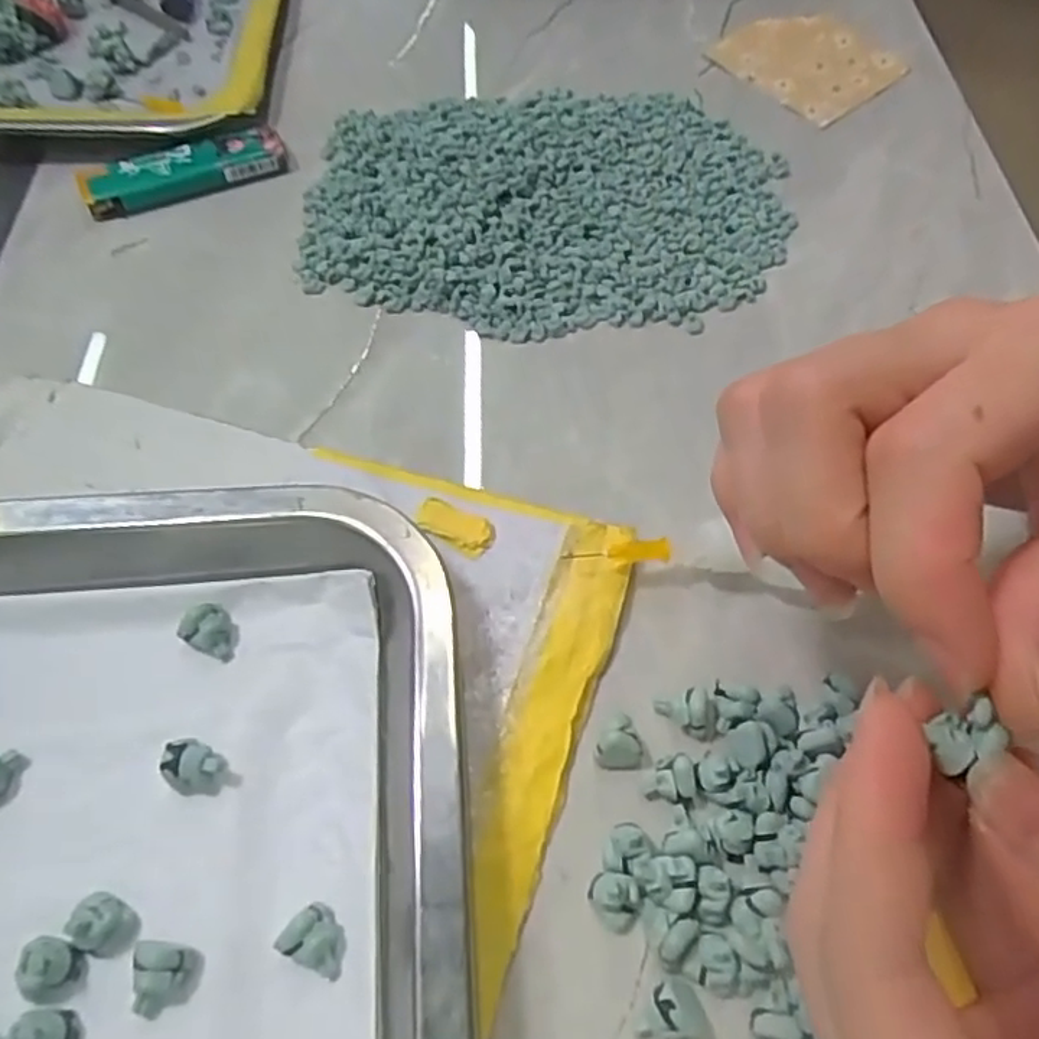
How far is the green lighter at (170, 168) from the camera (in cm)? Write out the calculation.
Edge pixels: (81, 198), (284, 144)
Physical span ≈ 8.5 cm
Span in the image = √((284 - 81)² + (198 - 144)²) = 210 px
Focal length ≈ 840 px
Distance from the camera = focal length × physical span / span in the image = 840 × 8.5 / 210 = 34.0 cm
